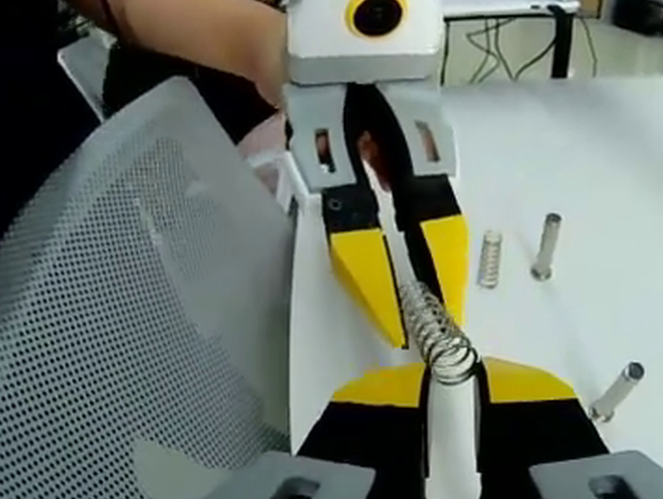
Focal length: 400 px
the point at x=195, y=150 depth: 28.4 cm
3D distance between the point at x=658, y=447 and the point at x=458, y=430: 12.6 cm
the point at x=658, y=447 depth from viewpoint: 15.5 cm
